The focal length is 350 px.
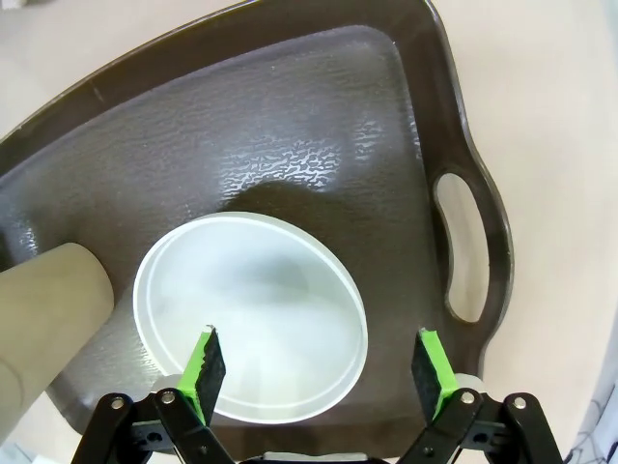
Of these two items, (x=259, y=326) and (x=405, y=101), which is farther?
(x=259, y=326)

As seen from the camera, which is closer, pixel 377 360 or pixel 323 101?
pixel 323 101

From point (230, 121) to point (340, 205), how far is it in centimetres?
7.2

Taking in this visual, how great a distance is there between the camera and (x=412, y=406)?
22.4cm

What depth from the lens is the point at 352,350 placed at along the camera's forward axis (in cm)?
16.3

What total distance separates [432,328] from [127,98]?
0.226 metres

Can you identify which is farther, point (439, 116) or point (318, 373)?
point (318, 373)

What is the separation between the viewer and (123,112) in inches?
6.89

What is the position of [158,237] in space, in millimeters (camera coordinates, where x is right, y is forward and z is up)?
(-93, 201, 1)

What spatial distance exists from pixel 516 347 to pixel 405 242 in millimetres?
116

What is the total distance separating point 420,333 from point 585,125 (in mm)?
157

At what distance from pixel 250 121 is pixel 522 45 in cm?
15.3

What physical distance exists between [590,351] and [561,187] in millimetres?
140

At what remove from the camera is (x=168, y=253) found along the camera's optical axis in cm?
16.9

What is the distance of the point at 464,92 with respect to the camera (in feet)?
0.517

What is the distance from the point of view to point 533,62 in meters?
0.144

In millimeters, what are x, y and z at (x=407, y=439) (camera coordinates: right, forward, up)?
(69, 216, -144)

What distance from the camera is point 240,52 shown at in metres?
0.159

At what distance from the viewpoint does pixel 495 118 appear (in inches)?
6.27

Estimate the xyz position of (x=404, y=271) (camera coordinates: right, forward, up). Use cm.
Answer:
(5.2, 19.1, -1.8)

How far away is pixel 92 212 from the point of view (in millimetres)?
203
